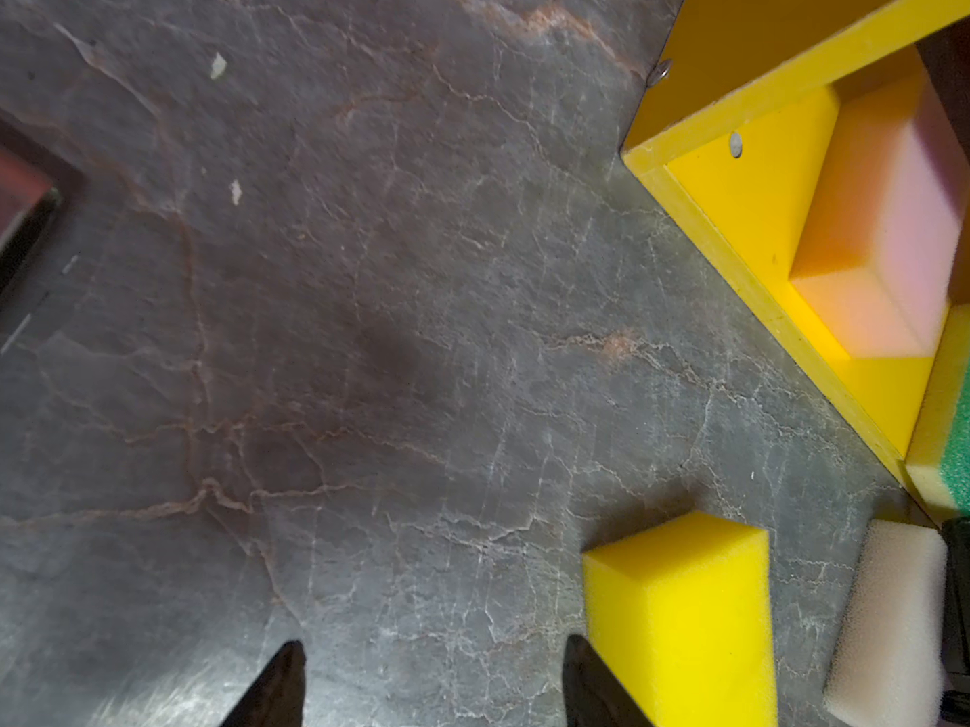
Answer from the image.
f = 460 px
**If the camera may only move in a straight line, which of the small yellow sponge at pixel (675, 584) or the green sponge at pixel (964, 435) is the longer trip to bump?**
the green sponge

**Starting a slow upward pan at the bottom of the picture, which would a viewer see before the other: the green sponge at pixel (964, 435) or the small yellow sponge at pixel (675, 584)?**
the small yellow sponge

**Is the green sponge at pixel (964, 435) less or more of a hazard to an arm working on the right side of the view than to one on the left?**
more

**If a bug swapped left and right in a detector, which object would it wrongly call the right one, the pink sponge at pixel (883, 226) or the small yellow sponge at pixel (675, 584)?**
the small yellow sponge

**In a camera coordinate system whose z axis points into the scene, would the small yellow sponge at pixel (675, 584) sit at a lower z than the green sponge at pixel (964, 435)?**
yes

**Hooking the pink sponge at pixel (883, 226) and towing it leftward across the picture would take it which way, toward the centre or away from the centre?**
toward the centre

